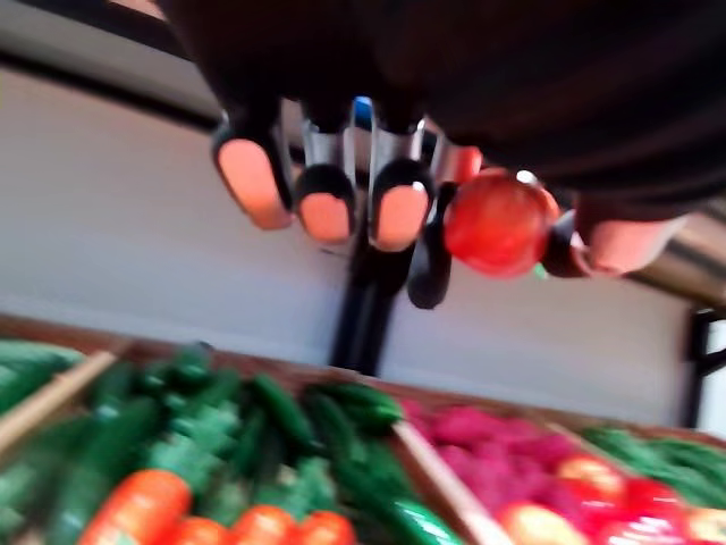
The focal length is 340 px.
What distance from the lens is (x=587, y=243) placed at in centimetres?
9.9

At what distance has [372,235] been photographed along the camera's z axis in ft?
0.304

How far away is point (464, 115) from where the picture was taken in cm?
6.1

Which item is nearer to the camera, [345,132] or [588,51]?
[588,51]

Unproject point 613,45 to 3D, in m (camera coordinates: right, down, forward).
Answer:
(0.030, -0.030, 0.043)

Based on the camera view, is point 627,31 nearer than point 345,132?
Yes

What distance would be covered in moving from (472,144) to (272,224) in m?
0.065

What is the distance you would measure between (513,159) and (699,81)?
1.16 inches

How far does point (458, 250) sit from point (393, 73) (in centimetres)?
9.8

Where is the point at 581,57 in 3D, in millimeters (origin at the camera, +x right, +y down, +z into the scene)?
(27, -29, 45)

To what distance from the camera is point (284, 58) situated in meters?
0.061

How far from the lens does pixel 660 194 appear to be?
0.064 m

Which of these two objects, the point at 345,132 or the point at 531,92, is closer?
the point at 531,92

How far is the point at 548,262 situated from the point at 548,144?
0.284 ft

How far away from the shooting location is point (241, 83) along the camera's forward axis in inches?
2.73

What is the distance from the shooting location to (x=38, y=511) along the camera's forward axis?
0.145 m

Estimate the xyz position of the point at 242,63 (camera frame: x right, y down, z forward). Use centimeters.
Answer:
(-2.5, -4.1, 6.5)

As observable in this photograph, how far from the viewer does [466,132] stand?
0.065 metres

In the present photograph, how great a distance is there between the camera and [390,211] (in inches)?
3.23

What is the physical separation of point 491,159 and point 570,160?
0.016 m
